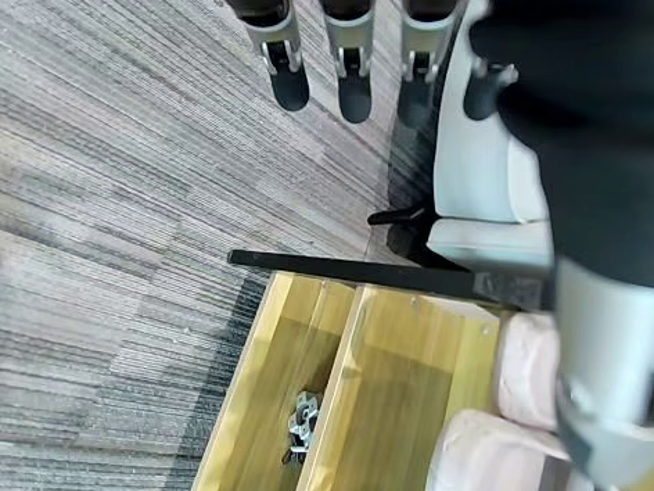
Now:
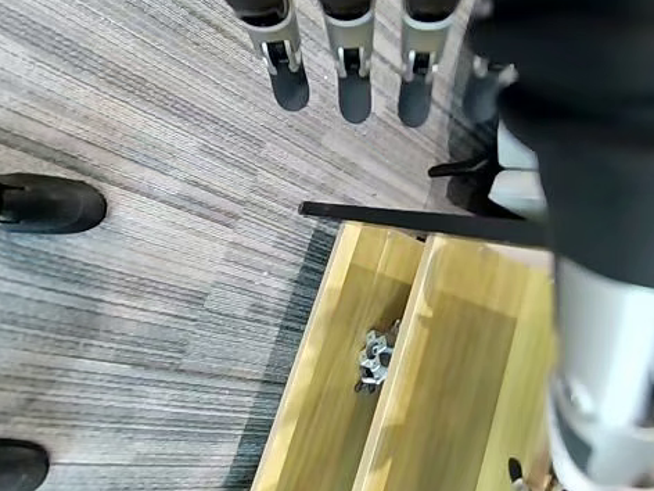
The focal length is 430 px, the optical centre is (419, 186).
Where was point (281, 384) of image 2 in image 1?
[199, 458]
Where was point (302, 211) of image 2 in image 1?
[231, 260]
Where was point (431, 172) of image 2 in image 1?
[371, 220]
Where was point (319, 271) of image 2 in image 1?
[247, 325]
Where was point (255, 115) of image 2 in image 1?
[182, 158]
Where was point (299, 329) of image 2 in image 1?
[223, 392]
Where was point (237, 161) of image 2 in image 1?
[158, 206]
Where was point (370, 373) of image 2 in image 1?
[300, 441]
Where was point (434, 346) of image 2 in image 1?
[365, 405]
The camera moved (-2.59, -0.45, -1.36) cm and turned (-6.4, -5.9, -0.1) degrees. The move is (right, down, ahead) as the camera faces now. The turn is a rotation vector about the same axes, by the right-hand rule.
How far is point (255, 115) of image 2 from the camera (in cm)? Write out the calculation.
Match in image 1: (182, 158)
Lens distortion: small
Corrected for the turn = (182, 158) rotated by (6.4, 5.9, 0.1) degrees = (234, 111)
Shift in x = 234 − 255 = -21 px
Pixels from centre = 234 − 419 = -185 px
Depth = (focal length × move right − pixels from centre × move ahead) / shift = (430 × (-2.59) − (-185) × (-1.36)) / (-21) = (-1113.7 − 251.6) / (-21) = -1365.3 / (-21) = 65.0 cm
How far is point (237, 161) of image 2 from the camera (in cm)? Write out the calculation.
Match in image 1: (158, 206)
Lens distortion: small
Corrected for the turn = (158, 206) rotated by (6.4, 5.9, 0.1) degrees = (215, 158)
Shift in x = 215 − 237 = -22 px
Pixels from centre = 215 − 419 = -204 px
Depth = (focal length × move right − pixels from centre × move ahead) / shift = (430 × (-2.59) − (-204) × (-1.36)) / (-22) = (-1113.7 − 277.44) / (-22) = -1391.14 / (-22) = 63.2 cm
